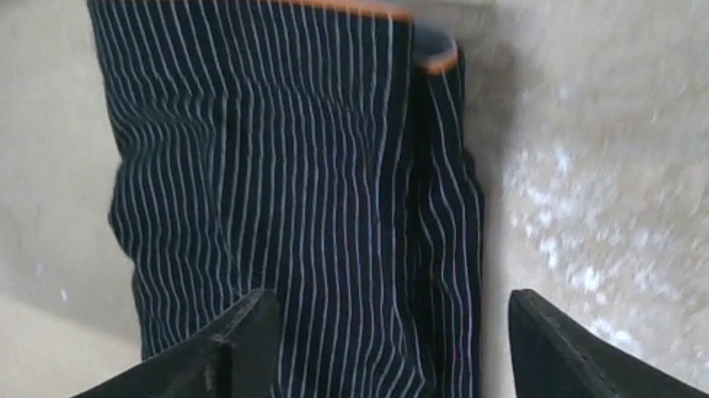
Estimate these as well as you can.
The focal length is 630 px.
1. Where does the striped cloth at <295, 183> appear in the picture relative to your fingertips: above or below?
above
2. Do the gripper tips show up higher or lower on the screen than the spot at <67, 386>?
higher
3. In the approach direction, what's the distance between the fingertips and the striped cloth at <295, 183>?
70 mm
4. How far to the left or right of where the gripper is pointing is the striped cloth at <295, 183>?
left 35 mm
